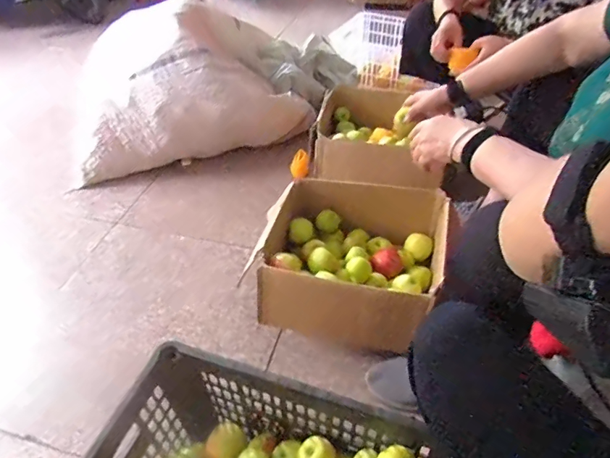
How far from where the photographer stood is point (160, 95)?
139.7 centimetres

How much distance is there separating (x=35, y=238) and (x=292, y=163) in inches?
33.34

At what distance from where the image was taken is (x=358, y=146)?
4.098 ft

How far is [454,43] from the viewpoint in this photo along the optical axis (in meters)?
1.321

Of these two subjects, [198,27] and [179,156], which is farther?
[179,156]

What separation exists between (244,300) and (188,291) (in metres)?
0.138

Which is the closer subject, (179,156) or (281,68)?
(179,156)

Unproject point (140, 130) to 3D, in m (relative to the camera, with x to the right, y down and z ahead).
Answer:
(-0.547, -0.326, 1.443)

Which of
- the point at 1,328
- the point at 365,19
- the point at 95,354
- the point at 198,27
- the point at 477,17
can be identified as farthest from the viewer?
the point at 365,19

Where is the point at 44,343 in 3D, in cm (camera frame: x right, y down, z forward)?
(-61.1, 26.9, 102.1)

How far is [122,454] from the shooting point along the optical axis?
0.629 m

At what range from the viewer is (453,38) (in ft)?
4.277

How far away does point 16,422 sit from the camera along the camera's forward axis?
903 mm

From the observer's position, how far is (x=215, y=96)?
1.373m

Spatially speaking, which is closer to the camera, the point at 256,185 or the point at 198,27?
the point at 198,27

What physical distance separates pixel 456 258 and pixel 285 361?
439 mm

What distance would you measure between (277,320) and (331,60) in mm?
1287

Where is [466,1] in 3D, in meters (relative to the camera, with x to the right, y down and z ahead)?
(0.545, -0.771, 1.472)

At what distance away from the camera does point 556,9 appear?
47.03 inches

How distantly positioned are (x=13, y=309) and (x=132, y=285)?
1.353ft

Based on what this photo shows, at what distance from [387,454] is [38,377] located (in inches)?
31.32

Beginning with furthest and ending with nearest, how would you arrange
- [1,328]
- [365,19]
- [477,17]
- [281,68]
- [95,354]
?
[365,19]
[281,68]
[477,17]
[1,328]
[95,354]

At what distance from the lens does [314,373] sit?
968 mm
